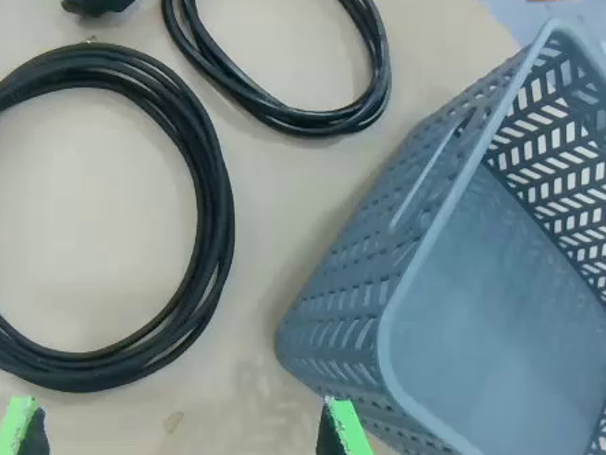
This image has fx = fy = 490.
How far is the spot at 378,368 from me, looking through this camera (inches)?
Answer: 6 in
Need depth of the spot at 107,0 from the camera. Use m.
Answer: 0.23 m
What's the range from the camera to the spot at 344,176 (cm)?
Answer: 29 cm
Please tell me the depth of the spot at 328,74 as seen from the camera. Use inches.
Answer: 12 in
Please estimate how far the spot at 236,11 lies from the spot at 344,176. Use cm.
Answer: 12 cm
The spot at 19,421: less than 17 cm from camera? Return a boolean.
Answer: True
